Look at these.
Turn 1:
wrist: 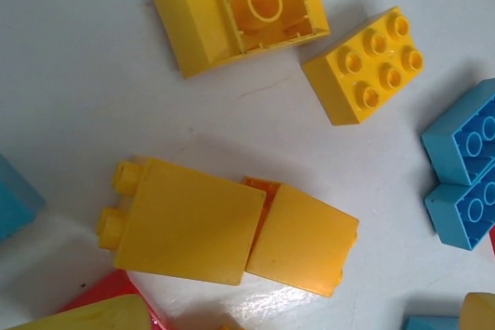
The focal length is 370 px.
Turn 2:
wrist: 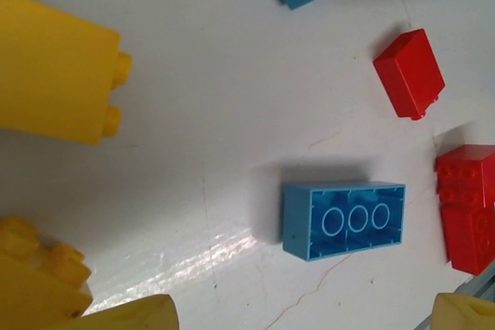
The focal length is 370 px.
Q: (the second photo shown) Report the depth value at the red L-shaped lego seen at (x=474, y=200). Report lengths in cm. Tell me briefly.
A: 23 centimeters, roughly.
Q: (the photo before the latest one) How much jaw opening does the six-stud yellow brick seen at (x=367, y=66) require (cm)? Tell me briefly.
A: The six-stud yellow brick seen at (x=367, y=66): about 3 centimeters.
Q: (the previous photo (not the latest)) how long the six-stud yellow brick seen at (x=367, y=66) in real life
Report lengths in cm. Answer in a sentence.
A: I'd say 5 centimeters.
